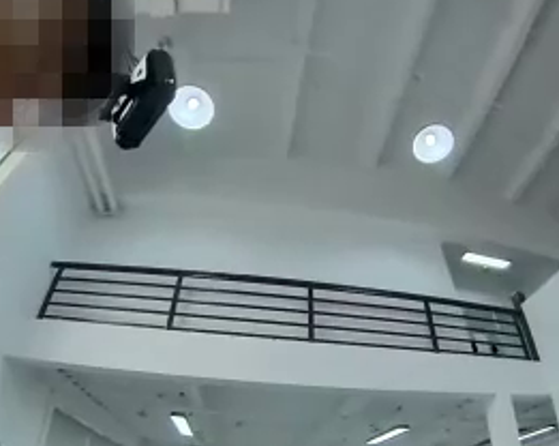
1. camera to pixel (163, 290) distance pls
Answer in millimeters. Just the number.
3484
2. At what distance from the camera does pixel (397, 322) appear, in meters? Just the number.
3.614
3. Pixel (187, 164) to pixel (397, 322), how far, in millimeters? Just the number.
3790
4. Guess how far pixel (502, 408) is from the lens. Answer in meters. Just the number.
2.778
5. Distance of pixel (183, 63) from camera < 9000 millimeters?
yep
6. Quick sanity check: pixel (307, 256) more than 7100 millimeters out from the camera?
nope
